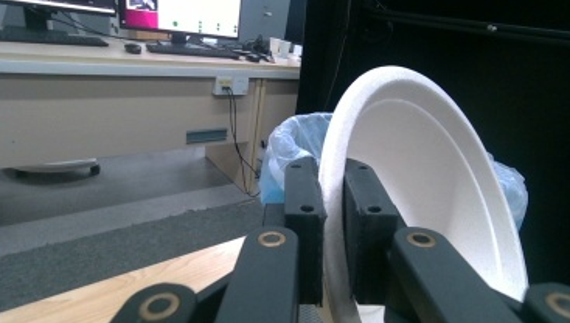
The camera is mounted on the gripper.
Q1. the spot at pixel 41,86 further than 2 m from cam
A1. Nope

Q2. How far off is the spot at pixel 114,20 from whoever took this picture?
A2. About 1.7 m

Q3. Relative to the camera, is the spot at pixel 187,125 nearer than the spot at pixel 61,107?
A3. Nope

Q4. I want the one farther from the camera, the spot at pixel 204,176 or the spot at pixel 62,8.
A4. The spot at pixel 204,176

Q5. What's the depth to the spot at pixel 31,258?
A5. About 1.3 m

Q6. Could you tell me how far apart the spot at pixel 61,107 and the spot at pixel 41,86 really are?
A6. About 0.1 m

